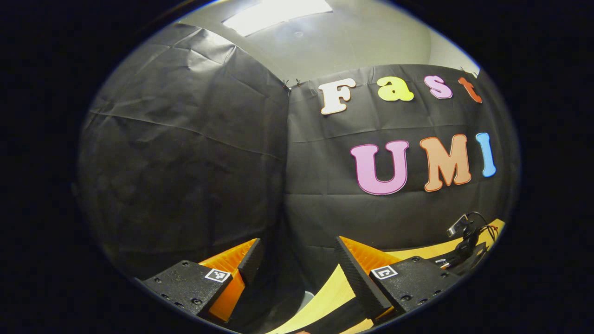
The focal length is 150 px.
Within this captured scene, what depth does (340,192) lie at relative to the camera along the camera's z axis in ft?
2.46

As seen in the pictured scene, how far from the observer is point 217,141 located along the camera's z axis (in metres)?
0.44

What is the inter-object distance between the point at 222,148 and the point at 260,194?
0.953 feet

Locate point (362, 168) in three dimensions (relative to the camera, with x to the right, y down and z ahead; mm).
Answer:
(343, 0, 709)

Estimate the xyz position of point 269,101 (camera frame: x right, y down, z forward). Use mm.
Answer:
(-163, -462, 801)

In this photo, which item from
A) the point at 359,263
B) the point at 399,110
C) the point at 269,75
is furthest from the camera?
the point at 269,75

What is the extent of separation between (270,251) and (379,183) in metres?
0.68

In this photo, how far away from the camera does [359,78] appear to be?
0.77 meters

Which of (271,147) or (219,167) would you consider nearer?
(219,167)

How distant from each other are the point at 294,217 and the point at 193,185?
2.188 ft

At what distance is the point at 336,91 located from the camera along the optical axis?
0.87 meters

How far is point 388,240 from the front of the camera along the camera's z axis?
22.35 inches

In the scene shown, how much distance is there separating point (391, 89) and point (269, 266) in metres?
1.35

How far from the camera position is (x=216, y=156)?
0.44 meters

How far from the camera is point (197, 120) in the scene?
35.6cm

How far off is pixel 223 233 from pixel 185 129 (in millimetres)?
385

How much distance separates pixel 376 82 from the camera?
0.70m

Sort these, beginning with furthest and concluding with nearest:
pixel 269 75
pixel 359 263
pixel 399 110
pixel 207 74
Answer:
pixel 269 75 → pixel 399 110 → pixel 207 74 → pixel 359 263

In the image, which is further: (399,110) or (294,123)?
(294,123)

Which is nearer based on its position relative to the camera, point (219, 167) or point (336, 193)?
point (219, 167)

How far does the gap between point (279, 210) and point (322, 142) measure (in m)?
0.52

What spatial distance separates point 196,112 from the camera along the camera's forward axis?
0.35 m

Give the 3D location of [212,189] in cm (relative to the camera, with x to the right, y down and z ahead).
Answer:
(-26.1, 7.4, 40.1)
